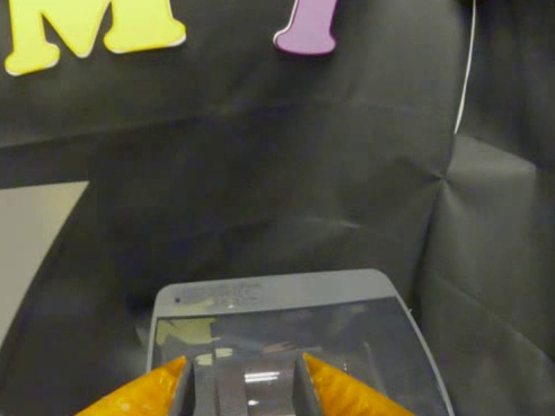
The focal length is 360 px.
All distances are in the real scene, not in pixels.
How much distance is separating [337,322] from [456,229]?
45.1 centimetres

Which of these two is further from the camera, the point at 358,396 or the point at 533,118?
the point at 533,118

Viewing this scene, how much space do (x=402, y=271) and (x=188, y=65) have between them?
2.523 ft

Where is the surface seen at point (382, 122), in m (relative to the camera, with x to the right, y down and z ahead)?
(0.241, -0.223, 0.783)

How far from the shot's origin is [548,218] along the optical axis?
0.55 metres

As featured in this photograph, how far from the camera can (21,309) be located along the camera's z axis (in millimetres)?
204

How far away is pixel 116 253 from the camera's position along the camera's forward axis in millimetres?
841

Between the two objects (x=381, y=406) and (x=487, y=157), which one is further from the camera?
(x=487, y=157)

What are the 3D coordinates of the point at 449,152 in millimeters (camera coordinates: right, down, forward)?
(402, -149, 772)

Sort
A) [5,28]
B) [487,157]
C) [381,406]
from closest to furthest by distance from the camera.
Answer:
[381,406] < [5,28] < [487,157]

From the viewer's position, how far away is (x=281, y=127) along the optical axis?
77.7 centimetres

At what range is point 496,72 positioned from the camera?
0.60m

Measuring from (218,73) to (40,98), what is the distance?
0.36 meters

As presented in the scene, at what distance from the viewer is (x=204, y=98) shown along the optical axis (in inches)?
27.02

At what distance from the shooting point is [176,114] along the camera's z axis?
688 mm

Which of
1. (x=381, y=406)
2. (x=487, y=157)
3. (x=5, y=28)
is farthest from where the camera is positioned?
(x=487, y=157)

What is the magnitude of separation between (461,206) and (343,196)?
0.30m

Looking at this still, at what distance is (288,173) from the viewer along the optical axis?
2.775 feet

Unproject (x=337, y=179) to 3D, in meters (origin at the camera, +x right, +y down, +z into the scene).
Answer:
(0.148, -0.079, 0.880)

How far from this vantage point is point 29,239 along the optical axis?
27.7 cm

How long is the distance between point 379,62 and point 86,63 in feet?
1.94

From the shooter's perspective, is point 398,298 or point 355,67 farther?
point 355,67

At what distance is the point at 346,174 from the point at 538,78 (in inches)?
20.75
